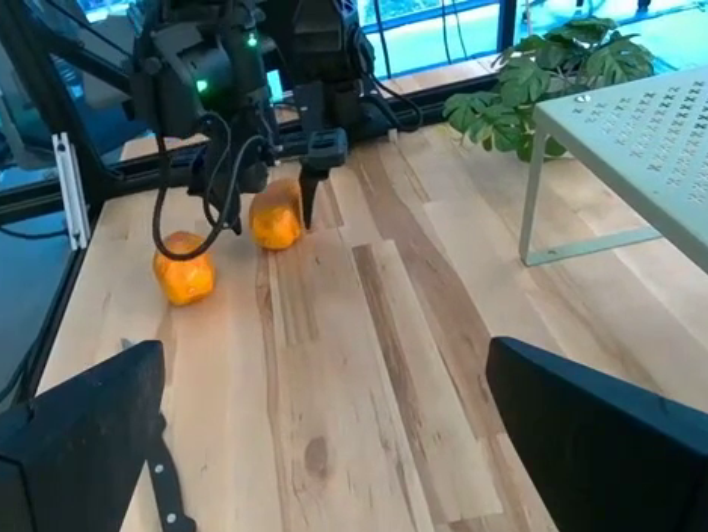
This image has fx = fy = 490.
Which way is the orange oval fruit seen at (277, 203), left or right of the gripper jaws?

left

How far ahead of your fingertips is the orange oval fruit seen at (277, 203), counting only the way the gripper faces in cm?

about 41.5 cm

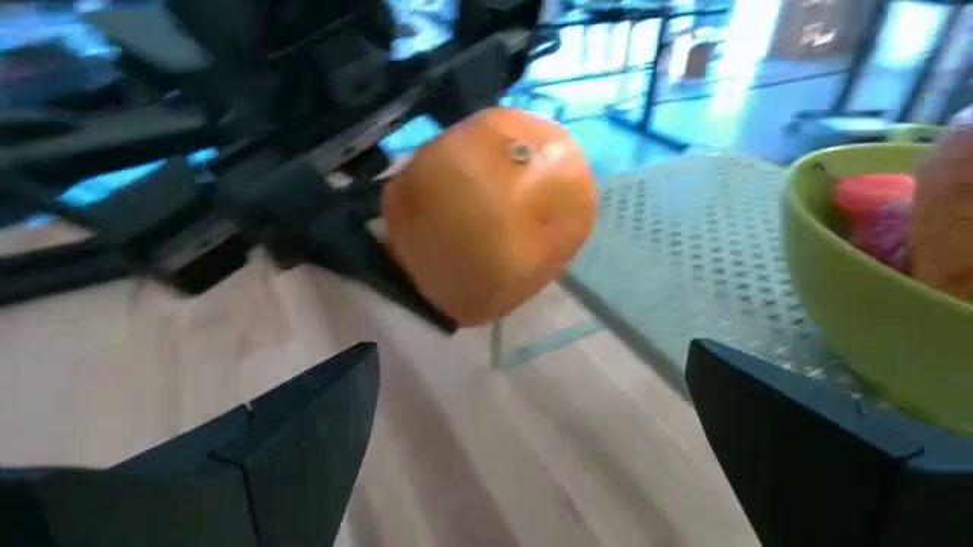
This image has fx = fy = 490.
Which way is the green bowl seen at (893, 324), left or right of the gripper jaws?

right

How far ahead of your fingertips is the green bowl seen at (893, 324), counting only the way the gripper faces in cm?

about 3.5 cm

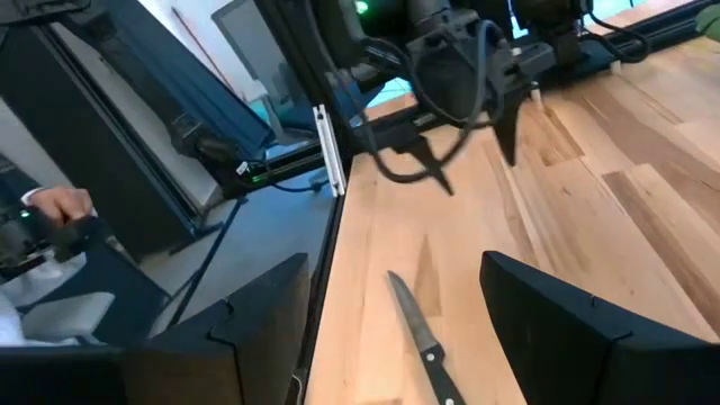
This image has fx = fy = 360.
Which way is the knife, left or right of the gripper jaws?

right

How far ahead of your fingertips is the knife, counting only the way the gripper faces in cm?

about 14.5 cm

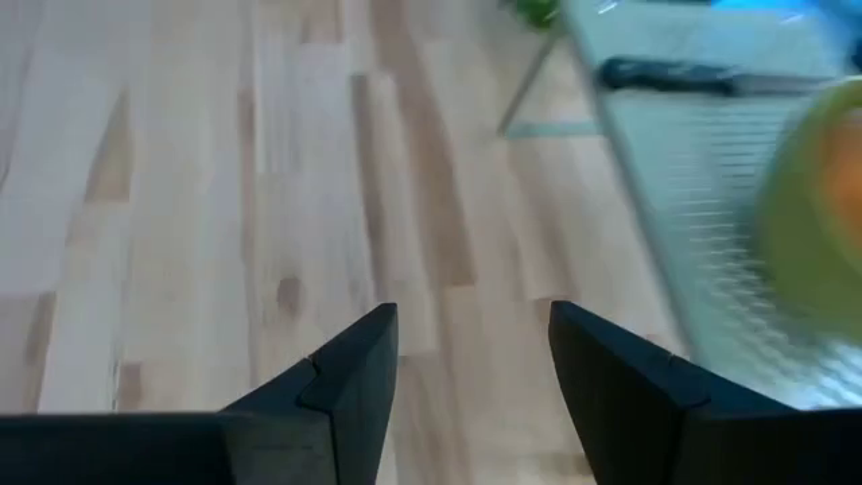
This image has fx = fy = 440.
Which way is the green bowl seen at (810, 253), left or right of the gripper jaws?

right

How far ahead of your fingertips is the knife, counting only the way the gripper faces in cm?

about 19.8 cm

